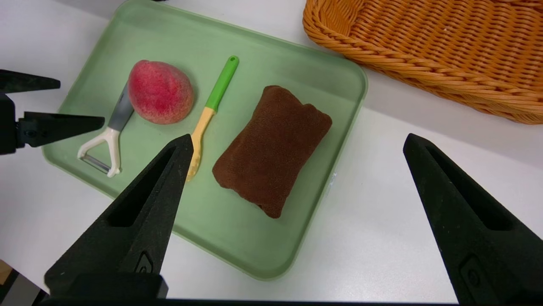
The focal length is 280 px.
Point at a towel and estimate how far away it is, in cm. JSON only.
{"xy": [274, 148], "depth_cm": 26.6}
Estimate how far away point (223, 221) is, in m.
0.322
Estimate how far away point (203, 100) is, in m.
0.361
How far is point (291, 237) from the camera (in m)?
0.305
